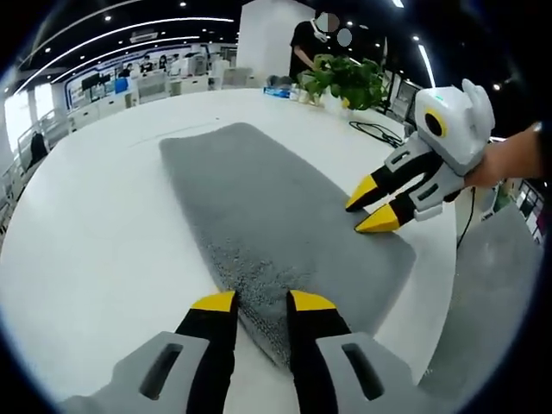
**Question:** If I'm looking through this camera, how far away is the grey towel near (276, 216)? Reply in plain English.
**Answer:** The depth of the grey towel near (276, 216) is 7.1 inches.

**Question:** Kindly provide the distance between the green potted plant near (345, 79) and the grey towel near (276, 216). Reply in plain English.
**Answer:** The grey towel near (276, 216) lies at a distance from the green potted plant near (345, 79) of about 26.4 inches.

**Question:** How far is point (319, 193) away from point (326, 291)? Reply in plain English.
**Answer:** The distance of point (319, 193) from point (326, 291) is about 5.1 inches.

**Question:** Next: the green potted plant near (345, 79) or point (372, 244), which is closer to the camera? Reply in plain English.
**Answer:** Of the green potted plant near (345, 79) and point (372, 244), the camera is closer to point (372, 244).

